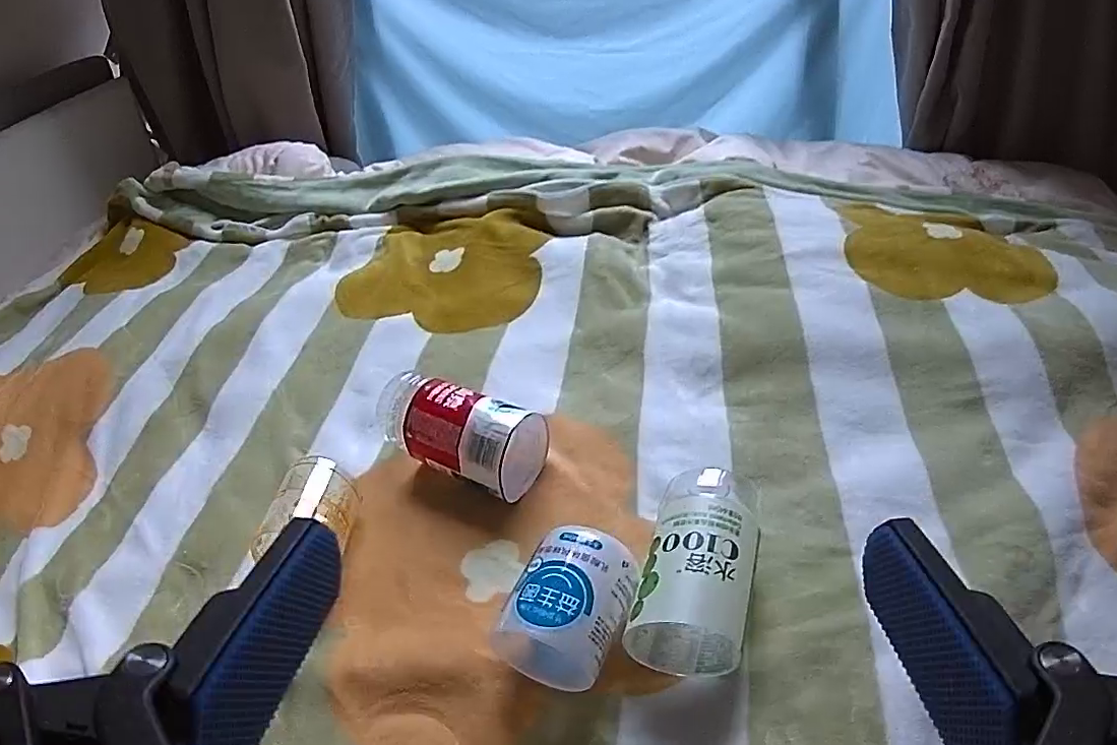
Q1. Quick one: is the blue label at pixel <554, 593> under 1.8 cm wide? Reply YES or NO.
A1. NO

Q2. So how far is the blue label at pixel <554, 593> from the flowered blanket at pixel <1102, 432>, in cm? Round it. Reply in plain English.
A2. The straight-line distance between the blue label at pixel <554, 593> and the flowered blanket at pixel <1102, 432> is 45 cm.

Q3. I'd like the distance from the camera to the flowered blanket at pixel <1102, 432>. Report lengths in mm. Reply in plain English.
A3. From where the picture was taken, the flowered blanket at pixel <1102, 432> is about 386 mm away.

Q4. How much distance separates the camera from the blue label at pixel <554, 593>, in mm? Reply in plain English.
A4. In this image, the depth of the blue label at pixel <554, 593> is roughly 297 mm.

